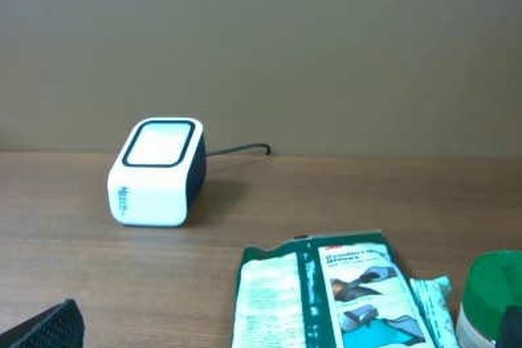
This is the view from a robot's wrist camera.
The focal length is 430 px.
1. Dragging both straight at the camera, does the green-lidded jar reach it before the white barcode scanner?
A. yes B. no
A
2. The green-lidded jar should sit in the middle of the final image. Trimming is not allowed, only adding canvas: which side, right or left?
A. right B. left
A
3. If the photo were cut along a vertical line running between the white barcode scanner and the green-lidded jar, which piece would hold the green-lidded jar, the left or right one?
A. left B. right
B
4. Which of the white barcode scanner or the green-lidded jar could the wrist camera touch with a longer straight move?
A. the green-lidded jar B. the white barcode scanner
B
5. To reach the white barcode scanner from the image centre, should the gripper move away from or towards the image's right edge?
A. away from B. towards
A
